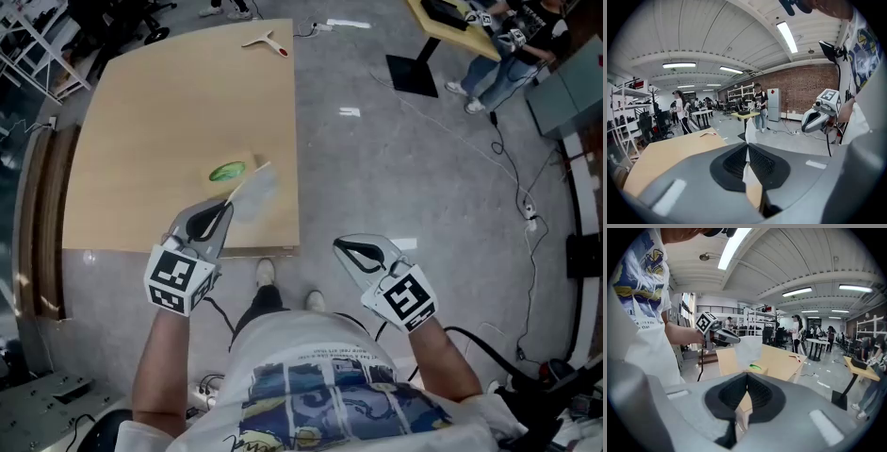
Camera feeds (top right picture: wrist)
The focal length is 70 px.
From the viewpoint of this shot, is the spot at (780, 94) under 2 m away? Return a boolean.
False
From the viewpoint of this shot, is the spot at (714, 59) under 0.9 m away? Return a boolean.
False
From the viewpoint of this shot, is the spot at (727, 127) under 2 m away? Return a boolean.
False
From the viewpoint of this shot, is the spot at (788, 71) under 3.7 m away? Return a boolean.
True
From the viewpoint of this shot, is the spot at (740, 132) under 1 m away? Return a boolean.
False
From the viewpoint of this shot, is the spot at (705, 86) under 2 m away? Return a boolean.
False
